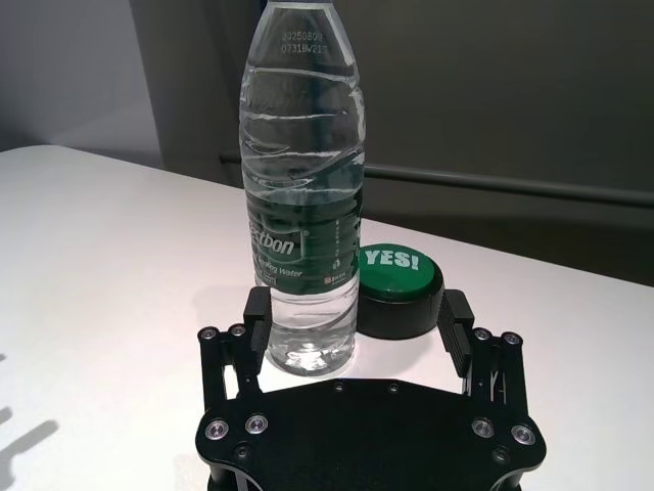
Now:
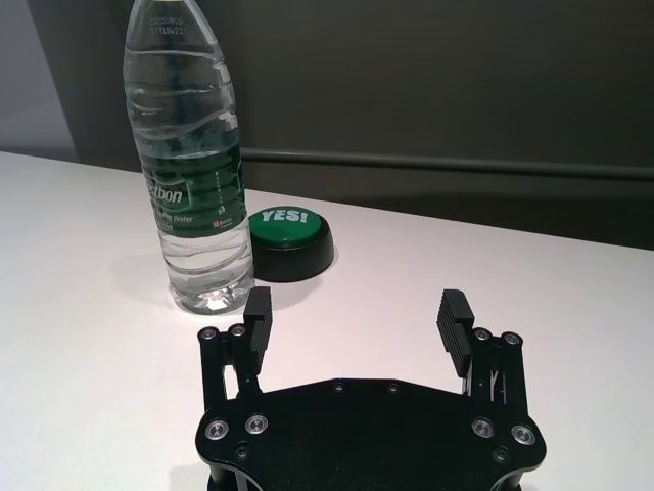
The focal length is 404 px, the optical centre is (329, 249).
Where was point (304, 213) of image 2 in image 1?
[414, 256]
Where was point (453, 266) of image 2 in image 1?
[597, 336]
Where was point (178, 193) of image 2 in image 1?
[289, 244]
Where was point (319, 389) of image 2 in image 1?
on the gripper
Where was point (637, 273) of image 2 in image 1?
out of view
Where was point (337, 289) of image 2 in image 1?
hidden
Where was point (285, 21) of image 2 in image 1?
[381, 24]
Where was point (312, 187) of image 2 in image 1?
[392, 200]
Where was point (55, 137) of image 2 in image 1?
[143, 140]
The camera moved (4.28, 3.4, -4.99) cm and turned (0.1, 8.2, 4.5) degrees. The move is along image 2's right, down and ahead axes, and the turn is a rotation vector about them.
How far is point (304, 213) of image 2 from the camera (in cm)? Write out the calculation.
Match in image 1: (414, 256)
Lens distortion: small
With the camera's turn undone = (414, 256) rotated by (-0.1, -8.2, -4.5) degrees = (355, 252)
Parallax in x = 355 - 304 = 51 px
Pixels from centre = 355 - 329 = 26 px
Depth = (focal length · move right - pixels from centre · move ahead) / parallax = (404 · 4.28 - 26 · (-4.99)) / 51 = (1729.12 - (-129.74)) / 51 = 1858.86 / 51 = 36.4 cm
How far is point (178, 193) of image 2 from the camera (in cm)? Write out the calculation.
Match in image 1: (289, 244)
Lens distortion: small
With the camera's turn undone = (289, 244) rotated by (-0.1, -8.2, -4.5) degrees = (229, 250)
Parallax in y = 250 - 193 = 57 px
Pixels from centre = 250 - 249 = 1 px
Depth = (focal length · move down - pixels from centre · move ahead) / parallax = (404 · 3.4 - 1 · (-4.99)) / 57 = (1373.6 - (-4.99)) / 57 = 1378.59 / 57 = 24.2 cm
